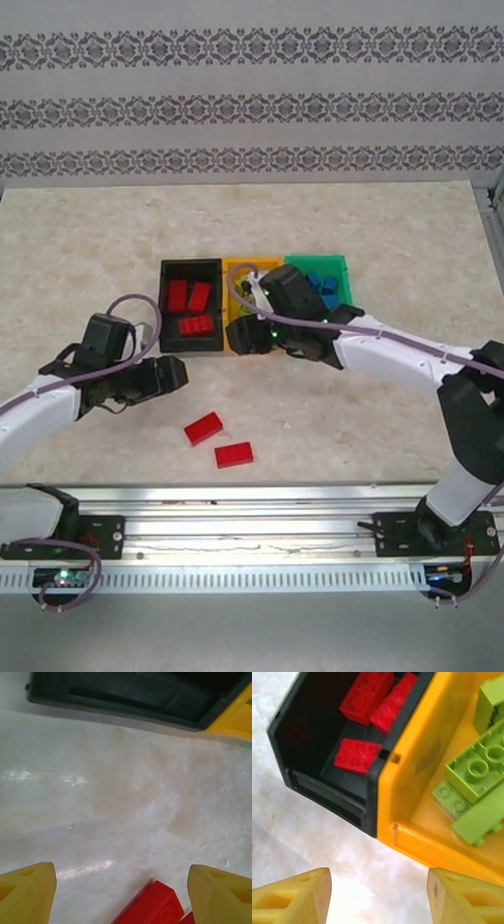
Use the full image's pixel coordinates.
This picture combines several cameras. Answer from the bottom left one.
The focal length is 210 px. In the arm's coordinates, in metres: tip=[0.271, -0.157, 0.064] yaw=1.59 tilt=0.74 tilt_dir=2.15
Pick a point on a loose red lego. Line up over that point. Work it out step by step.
Loose red lego: at (153, 908)
Going straight down, the gripper lands at: (72, 844)
Error right in the image ≈ 0.055 m
Error up in the image ≈ -0.055 m
Image right, in the arm's axes = (cos(yaw), sin(yaw)) = (cos(1.59), sin(1.59)) = (-0.019, 1.000)
Image up, in the arm's axes = (-sin(yaw), cos(yaw)) = (-1.000, -0.019)
Move = error right × image right + error up × image up = 0.055 × (-0.019, 1.000) + (-0.055) × (-1.000, -0.019) = (0.054, 0.056) m
Goal = tip + move = (0.271, -0.157) + (0.054, 0.056) = (0.325, -0.101) m
Length of the move = √(0.054² + 0.056²) = 0.078 m
Already lined up (within 0.02 m)? 0.078 ≥ 0.02, so no
